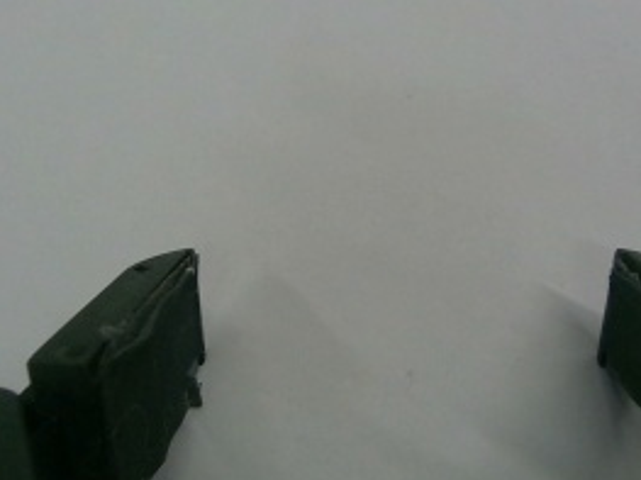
Depth reading at the spot at (x=366, y=81)? No need to be exact. Say it as you would aloud.
Answer: Fourteen centimetres
Looking at this photo, is the spot at (x=67, y=271) or the spot at (x=247, y=15) farther from where the picture was taken?
Answer: The spot at (x=247, y=15)
Taking depth into account, what's the distance between the spot at (x=410, y=10) and the spot at (x=617, y=374)? No need to be exact. Say it as you would aloud.
Answer: Twelve centimetres
Which of the spot at (x=617, y=374) and the spot at (x=171, y=181) is at the greater distance from the camera?
Answer: The spot at (x=171, y=181)
